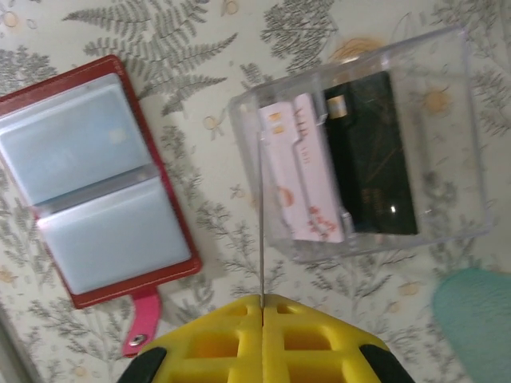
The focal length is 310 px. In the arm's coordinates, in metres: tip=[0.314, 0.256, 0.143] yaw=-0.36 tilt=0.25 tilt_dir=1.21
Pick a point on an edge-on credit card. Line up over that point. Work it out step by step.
Edge-on credit card: pixel (262, 239)
Where the gripper would land: (258, 208)
Gap right in the image ≈ 0.002 m
Gap up in the image ≈ -0.022 m
Image right, in the arm's axes = (cos(yaw), sin(yaw)) = (cos(-0.36), sin(-0.36)) = (0.936, -0.352)
Image up, in the arm's axes = (-sin(yaw), cos(yaw)) = (0.352, 0.936)
Move = gap right · image right + gap up · image up = 0.002 · (0.936, -0.352) + (-0.022) · (0.352, 0.936) = (-0.006, -0.021) m
Goal = tip + move = (0.314, 0.256) + (-0.006, -0.021) = (0.308, 0.235) m
Distance to move = √((-0.006)² + (-0.021)²) = 0.022 m
Lined up already (within 0.02 m)? 0.022 ≥ 0.02, so no
